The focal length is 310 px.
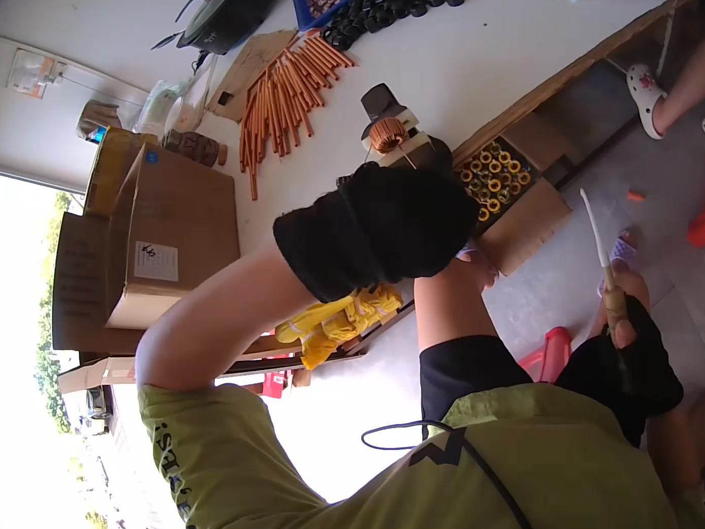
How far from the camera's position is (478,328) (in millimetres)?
502

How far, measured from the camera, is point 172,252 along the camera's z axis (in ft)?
1.32

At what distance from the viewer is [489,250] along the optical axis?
823 mm

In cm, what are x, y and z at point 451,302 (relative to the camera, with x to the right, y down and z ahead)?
(16.6, 6.5, 51.1)

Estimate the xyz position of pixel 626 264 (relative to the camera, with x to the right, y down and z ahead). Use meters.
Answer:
(0.773, 0.004, 0.642)

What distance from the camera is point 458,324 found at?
49.6 cm

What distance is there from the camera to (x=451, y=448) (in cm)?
21.4

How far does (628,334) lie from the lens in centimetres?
19.3

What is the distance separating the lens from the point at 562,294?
79.1 cm

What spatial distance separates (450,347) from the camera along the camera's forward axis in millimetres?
480

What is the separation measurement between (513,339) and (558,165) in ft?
1.89

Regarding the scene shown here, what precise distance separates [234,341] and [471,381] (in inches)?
13.52

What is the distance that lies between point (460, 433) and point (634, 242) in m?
0.88

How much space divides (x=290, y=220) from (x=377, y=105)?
179mm

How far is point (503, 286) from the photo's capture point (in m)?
0.91

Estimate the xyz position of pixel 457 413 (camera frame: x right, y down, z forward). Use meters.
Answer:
(0.142, 0.213, 0.391)
